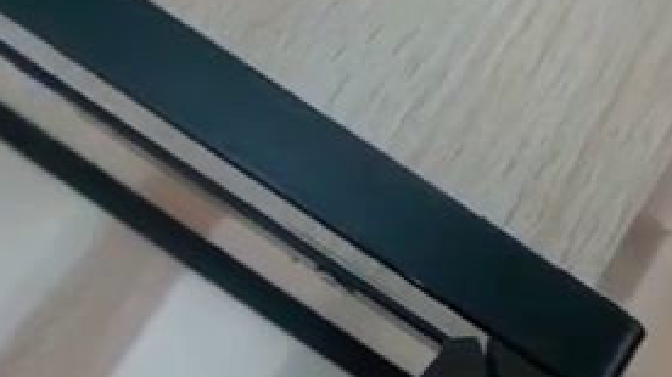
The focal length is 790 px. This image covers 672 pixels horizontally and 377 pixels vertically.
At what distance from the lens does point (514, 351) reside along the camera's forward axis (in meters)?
0.096

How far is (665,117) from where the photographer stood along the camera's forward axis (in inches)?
11.20

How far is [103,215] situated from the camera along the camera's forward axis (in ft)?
0.892

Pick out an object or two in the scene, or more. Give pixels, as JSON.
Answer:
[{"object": "thin black frame rail", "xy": [563, 332]}]

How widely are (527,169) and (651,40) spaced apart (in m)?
0.073

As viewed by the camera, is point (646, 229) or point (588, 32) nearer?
point (646, 229)

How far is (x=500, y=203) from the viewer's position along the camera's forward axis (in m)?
0.275

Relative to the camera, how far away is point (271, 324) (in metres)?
0.262

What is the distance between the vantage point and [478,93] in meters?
0.286

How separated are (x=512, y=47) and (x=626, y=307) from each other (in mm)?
104

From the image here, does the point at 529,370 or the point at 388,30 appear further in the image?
the point at 388,30

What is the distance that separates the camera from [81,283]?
26.5cm

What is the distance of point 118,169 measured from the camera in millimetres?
275

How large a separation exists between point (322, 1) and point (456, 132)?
6.9cm

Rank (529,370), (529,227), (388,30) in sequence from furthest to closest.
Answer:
(388,30), (529,227), (529,370)

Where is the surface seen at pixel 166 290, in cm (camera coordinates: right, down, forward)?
(-5.5, 3.4, 26.5)

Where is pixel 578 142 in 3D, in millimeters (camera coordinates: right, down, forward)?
(88, -17, 281)

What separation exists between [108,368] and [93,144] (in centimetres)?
7.6
